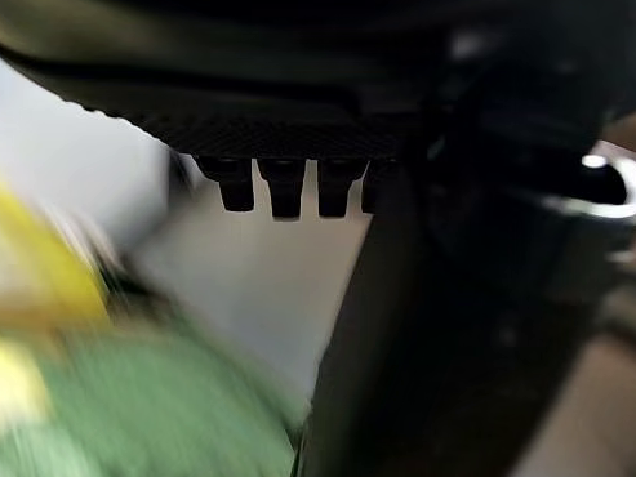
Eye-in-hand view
Distance, point x=190, y=108 to point x=359, y=454?
(1) 13.4 centimetres
(2) 6.3 centimetres
Answer: 2
camera to point x=359, y=454 distance pls
(1) 19.0 centimetres
(2) 6.7 centimetres
(3) 9.5 centimetres
(4) 13.4 centimetres
Answer: 2
distance camera point x=376, y=383
(1) 6.1 centimetres
(2) 13.1 centimetres
(3) 19.1 centimetres
(4) 9.0 centimetres
Answer: 1
Point x=329, y=414: more than 13 centimetres from the lens or not?
(1) No
(2) Yes
Answer: 1
camera to point x=303, y=134 distance pls
(1) 1.7 centimetres
(2) 2.7 centimetres
(3) 4.2 centimetres
(4) 6.7 centimetres
Answer: 4
From this vantage point, how far off is point x=243, y=62?
(1) 2.4 centimetres
(2) 5.0 centimetres
Answer: 2
Distance of point x=190, y=108 from the lens?
(1) 10.3 centimetres
(2) 3.4 centimetres
(3) 5.9 centimetres
Answer: 3
What is the true 3D distance from point x=303, y=134 to point x=105, y=80?
Answer: 3.0 centimetres
